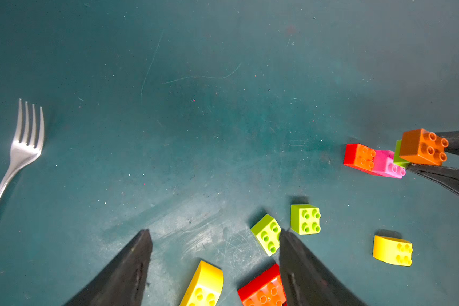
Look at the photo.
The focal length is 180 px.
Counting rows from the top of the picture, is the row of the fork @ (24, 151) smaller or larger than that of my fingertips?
The row number is smaller for the fork @ (24, 151).
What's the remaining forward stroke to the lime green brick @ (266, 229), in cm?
9.3 centimetres from the fingertips.
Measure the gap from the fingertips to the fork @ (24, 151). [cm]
22.1 centimetres.
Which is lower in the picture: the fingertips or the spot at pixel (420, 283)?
In the picture, the spot at pixel (420, 283) appears lower than the fingertips.
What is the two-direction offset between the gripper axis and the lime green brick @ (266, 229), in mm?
Move 63 millimetres to the right and 108 millimetres down.
